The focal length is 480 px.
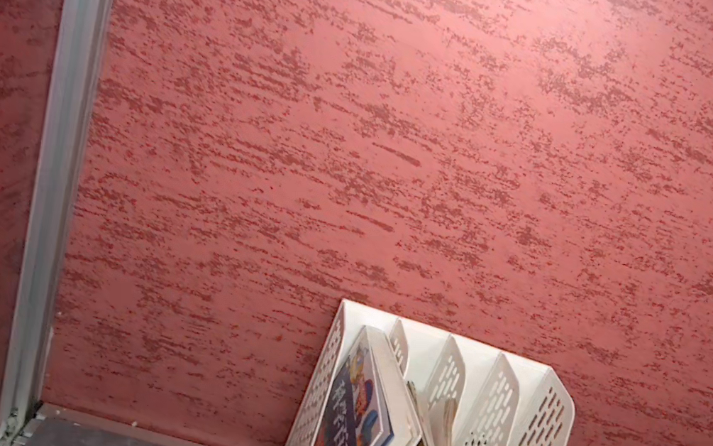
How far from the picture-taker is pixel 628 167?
586mm

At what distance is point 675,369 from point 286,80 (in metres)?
0.677

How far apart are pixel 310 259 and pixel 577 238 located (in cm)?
35.2

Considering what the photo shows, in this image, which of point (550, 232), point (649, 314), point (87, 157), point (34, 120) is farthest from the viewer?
point (649, 314)

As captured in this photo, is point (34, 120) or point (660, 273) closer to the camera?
point (34, 120)

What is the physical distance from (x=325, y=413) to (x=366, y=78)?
39.8 cm

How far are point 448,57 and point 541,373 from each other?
433 mm

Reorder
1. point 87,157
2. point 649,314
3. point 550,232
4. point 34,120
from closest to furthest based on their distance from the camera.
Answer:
1. point 34,120
2. point 87,157
3. point 550,232
4. point 649,314

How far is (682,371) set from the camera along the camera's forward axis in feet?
2.282

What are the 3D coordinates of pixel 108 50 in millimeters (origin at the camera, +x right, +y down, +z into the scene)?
(-270, -177, 539)

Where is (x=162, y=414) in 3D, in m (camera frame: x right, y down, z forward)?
(-0.278, 0.258, 0.700)

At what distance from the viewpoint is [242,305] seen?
645mm

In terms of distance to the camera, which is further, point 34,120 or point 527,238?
point 527,238

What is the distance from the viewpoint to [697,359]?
2.257ft

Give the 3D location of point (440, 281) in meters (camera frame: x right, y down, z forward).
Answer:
(0.114, 0.073, 0.637)

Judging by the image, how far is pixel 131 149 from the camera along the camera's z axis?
1.886 ft

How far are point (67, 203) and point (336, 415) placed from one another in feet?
1.308

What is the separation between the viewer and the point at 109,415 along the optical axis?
691 mm

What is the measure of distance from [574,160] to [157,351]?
1.959 ft

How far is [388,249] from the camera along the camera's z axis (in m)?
0.620

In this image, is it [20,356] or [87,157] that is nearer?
[87,157]

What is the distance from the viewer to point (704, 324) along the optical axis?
0.667 meters

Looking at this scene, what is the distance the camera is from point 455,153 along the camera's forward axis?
0.578 m
